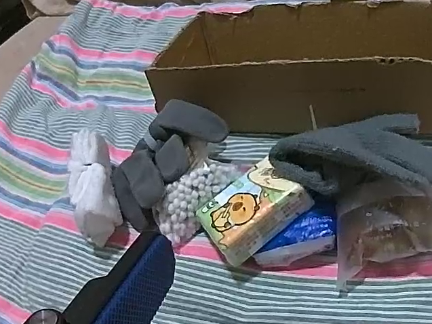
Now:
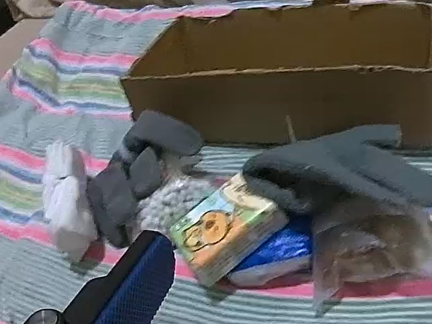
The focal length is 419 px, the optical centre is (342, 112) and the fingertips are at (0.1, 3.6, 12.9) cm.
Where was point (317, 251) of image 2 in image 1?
[341, 232]
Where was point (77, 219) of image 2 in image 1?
[104, 203]
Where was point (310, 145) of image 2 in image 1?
[334, 131]
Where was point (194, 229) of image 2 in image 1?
[222, 211]
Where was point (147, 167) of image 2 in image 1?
[174, 153]
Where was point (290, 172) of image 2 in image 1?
[318, 154]
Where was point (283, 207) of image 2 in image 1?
[310, 188]
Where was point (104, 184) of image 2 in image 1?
[130, 170]
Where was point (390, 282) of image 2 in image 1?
[411, 262]
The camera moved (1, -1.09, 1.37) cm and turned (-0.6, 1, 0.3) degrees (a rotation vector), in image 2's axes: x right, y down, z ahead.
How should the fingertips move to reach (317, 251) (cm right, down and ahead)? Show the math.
In image 1: (341, 232)
Lens distortion: too large to triangulate
Depth by eye: about 23.4 cm
Right of the camera: about -1.5 cm
Down from the camera: about 8.1 cm
Offset = (right, down, depth) - fingertips = (-1.5, 8.1, 23.4) - (0.1, 3.6, 12.9) = (-1.6, 4.5, 10.5) cm
Between the fingers? no
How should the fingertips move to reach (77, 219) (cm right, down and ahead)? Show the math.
In image 1: (104, 203)
Lens distortion: too large to triangulate
Depth by eye: about 23.2 cm
Right of the camera: about -17.7 cm
Down from the camera: about 7.2 cm
Offset = (right, down, depth) - fingertips = (-17.7, 7.2, 23.2) - (0.1, 3.6, 12.9) = (-17.8, 3.6, 10.3) cm
Between the fingers? no
